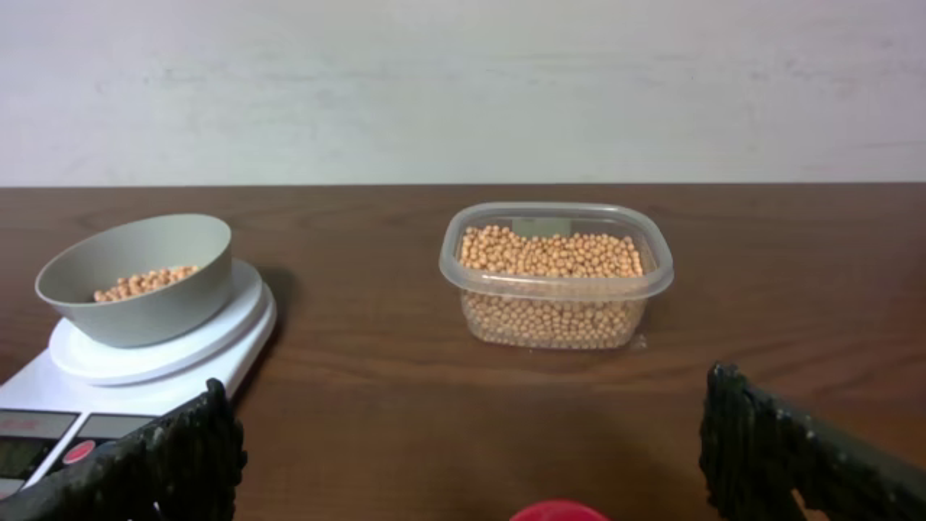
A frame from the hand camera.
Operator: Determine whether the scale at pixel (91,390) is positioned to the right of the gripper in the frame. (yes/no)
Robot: no
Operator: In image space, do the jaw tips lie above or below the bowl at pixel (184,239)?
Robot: In the 2D image, the jaw tips are below the bowl at pixel (184,239).
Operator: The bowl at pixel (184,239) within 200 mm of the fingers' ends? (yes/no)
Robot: no
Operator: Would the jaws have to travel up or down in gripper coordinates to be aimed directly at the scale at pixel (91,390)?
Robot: It's down in the gripper's frame.
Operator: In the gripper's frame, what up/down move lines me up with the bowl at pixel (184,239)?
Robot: Go 70 mm down.
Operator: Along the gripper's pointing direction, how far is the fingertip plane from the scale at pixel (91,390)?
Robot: About 164 mm, forward only.
